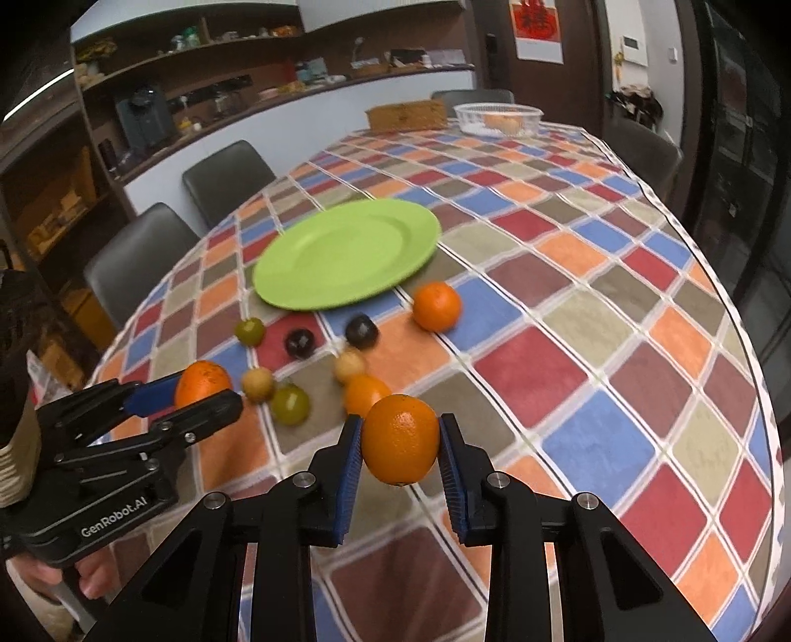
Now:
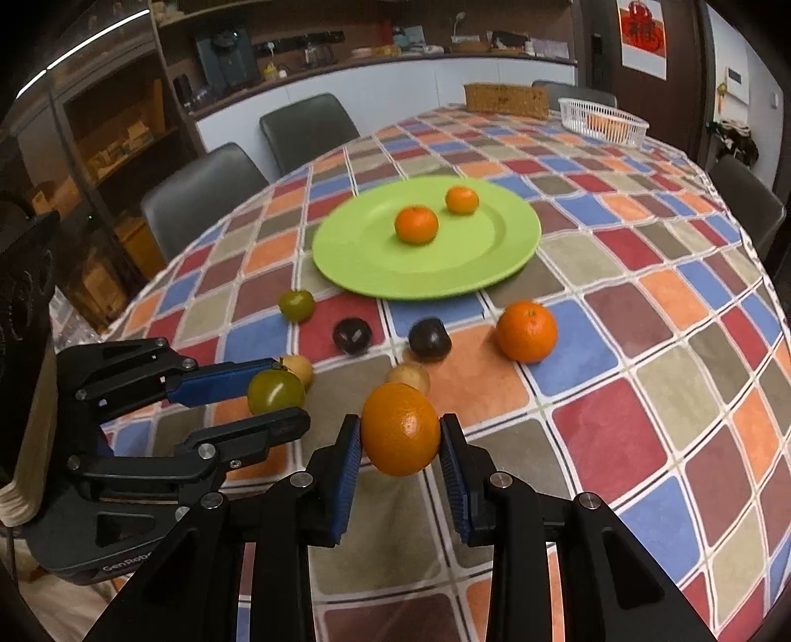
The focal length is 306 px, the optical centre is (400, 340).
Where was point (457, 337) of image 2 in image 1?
[383, 325]
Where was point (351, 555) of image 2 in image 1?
hidden
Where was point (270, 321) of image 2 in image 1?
[230, 350]
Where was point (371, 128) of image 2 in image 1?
[285, 168]
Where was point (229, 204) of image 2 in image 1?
[167, 262]
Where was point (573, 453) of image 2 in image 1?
[497, 389]
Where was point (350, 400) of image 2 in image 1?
[309, 393]
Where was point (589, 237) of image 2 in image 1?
[486, 224]
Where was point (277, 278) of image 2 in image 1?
[228, 315]
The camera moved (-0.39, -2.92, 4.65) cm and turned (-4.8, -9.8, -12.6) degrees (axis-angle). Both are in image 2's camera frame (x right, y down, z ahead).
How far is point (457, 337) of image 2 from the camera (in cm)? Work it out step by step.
In image 1: (383, 325)
Lens distortion: small
Corrected for the turn = (383, 325) rotated by (4.8, 9.8, 12.6) degrees = (442, 302)
Parallax in y = 302 - 337 = -35 px
Pixels from centre = 302 - 340 = -38 px
Depth = (focal length * move down - pixels from centre * move ahead) / parallax = (306 * (-2.92) - (-38) * 4.65) / (-35) = (-893.52 - (-176.7)) / (-35) = -716.82 / (-35) = 20.5 cm
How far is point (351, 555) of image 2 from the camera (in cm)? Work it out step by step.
In image 1: hidden, so can't triangulate
Depth: about 13.0 cm
